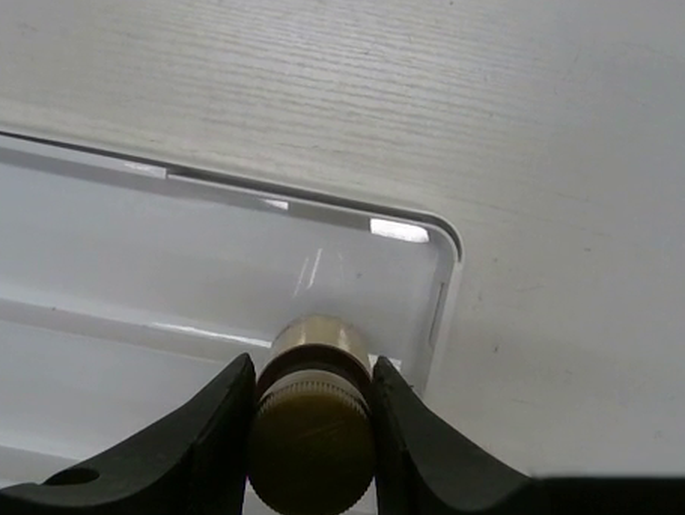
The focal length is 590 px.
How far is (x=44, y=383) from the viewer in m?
0.30

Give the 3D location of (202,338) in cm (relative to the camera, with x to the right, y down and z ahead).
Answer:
(-7.2, 4.1, 30.0)

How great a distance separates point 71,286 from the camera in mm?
298

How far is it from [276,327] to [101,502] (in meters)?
0.24

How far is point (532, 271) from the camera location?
0.30m

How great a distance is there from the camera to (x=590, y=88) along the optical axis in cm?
29.2

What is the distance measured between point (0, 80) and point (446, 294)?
244 millimetres

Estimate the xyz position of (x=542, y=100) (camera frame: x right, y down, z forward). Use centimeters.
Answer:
(9.7, -7.6, 29.3)

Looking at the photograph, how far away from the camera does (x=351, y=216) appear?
0.29 m

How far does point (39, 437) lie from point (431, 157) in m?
0.25

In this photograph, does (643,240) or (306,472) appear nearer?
(306,472)

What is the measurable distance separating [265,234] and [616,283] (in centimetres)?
18.1

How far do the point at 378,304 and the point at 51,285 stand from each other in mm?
166

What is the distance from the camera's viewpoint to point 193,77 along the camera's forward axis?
0.29 metres

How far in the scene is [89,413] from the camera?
30.5cm

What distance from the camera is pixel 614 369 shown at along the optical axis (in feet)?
1.00

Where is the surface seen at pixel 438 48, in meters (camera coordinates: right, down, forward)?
(0.046, -0.099, 0.291)

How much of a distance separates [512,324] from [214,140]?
17.7 centimetres

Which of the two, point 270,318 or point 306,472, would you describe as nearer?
point 306,472

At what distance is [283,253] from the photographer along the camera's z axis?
0.30m
